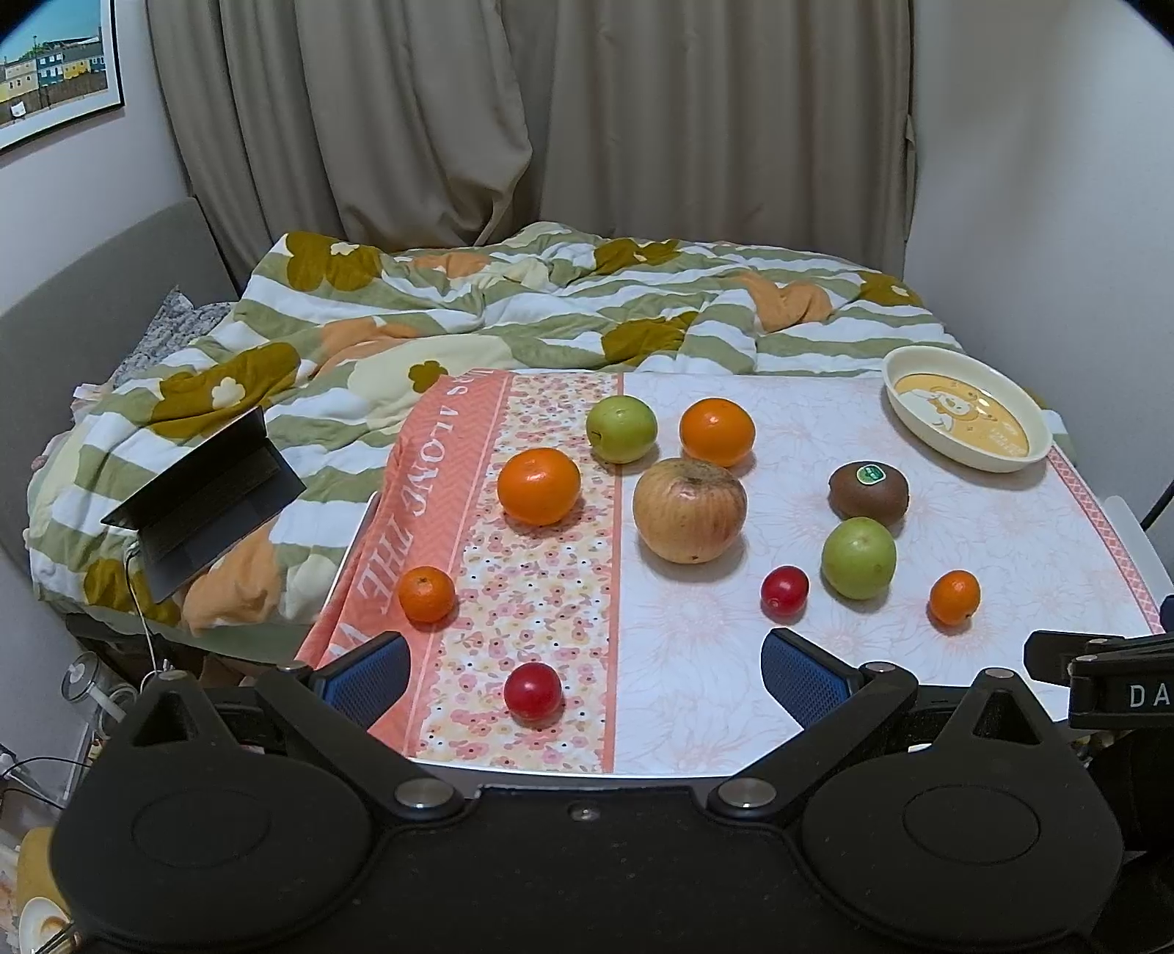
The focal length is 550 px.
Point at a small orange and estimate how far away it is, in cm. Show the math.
Pixel: (427, 595)
Endpoints: (419, 566), (434, 627)
Span in pixels = √((434 − 419)² + (627 − 566)²) = 63 px
Actual span ≈ 3.9 cm
Distance from the camera = focal length × actual span / span in pixels = 550 × 3.9 / 63 = 34.0 cm
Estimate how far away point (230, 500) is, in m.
0.72
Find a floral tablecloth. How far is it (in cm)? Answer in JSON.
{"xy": [704, 705], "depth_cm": 28.7}
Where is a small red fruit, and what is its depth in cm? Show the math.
Pixel: (533, 692)
Endpoints: (503, 694), (561, 689)
Span in pixels = √((561 − 503)² + (694 − 689)²) = 58 px
Actual span ≈ 3.1 cm
Distance from the camera = focal length × actual span / span in pixels = 550 × 3.1 / 58 = 29.4 cm
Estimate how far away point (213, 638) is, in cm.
69.6
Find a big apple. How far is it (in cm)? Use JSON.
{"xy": [690, 511], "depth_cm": 31.9}
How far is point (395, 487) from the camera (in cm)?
39.0
